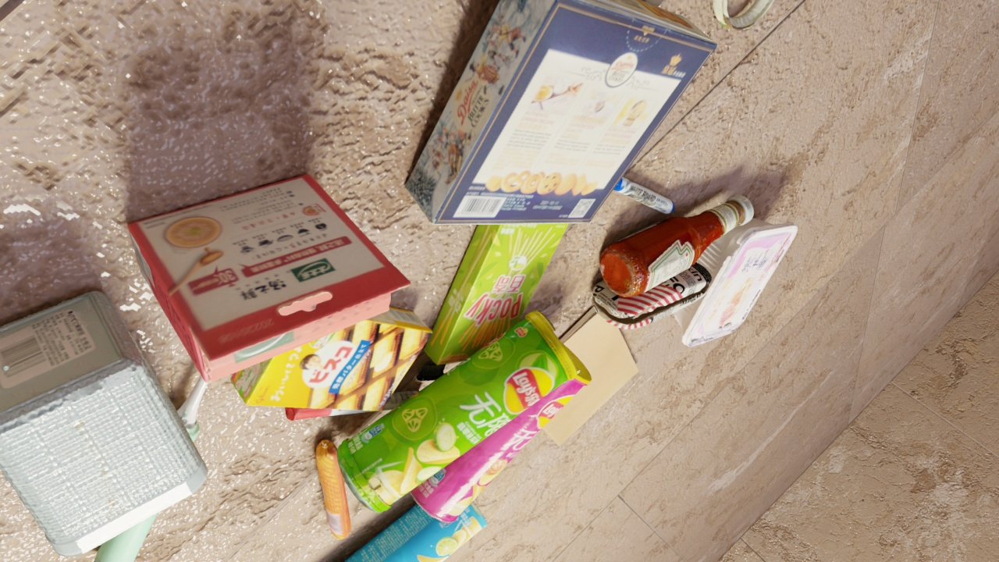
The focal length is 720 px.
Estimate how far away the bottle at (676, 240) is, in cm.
77.5
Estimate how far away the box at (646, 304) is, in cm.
79.3
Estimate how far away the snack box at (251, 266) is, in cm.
40.9
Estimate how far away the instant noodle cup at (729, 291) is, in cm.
90.6
